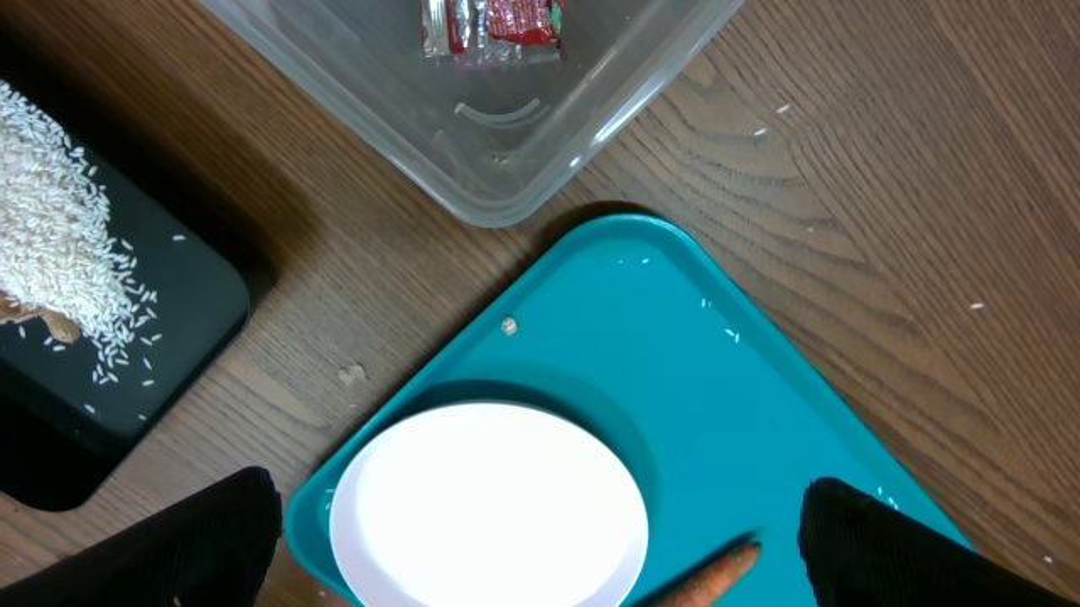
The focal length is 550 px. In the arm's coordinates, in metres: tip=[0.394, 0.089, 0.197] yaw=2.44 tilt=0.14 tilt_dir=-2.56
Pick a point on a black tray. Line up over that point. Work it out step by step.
Black tray: at (64, 444)
Where the gripper would land: (523, 248)
Gap right in the picture ≈ -0.263 m
Gap up in the picture ≈ -0.112 m
Picture right, in the arm's axes = (cos(yaw), sin(yaw)) = (cos(2.44), sin(2.44)) = (-0.764, 0.645)
Picture up, in the arm's axes = (-sin(yaw), cos(yaw)) = (-0.645, -0.764)
Move = gap right · picture right + gap up · picture up = -0.263 · (-0.764, 0.645) + (-0.112) · (-0.645, -0.764) = (0.273, -0.084) m
Target = tip + move = (0.394, 0.089) + (0.273, -0.084) = (0.667, 0.005) m
Length of the move = √(0.273² + (-0.084)²) = 0.286 m
Lined up before the move (within 0.02 m)? 0.286 ≥ 0.02, so no
